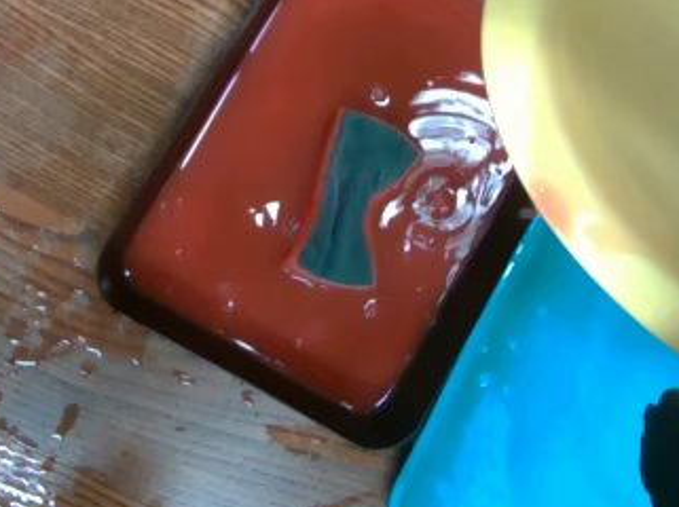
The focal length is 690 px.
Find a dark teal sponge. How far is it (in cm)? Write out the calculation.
Pixel: (354, 197)
Opposite edges: (333, 283), (382, 123)
Span in the image = sqrt((382 - 333)^2 + (283 - 123)^2) = 167 px
Real span ≈ 9.4 cm
Distance = focal length * real span / span in the image = 690 * 9.4 / 167 = 38.8 cm
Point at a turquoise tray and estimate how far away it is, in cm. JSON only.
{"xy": [544, 451], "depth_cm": 40.4}
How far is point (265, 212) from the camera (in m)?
0.38
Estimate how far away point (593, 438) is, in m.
0.41
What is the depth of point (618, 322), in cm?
41.0
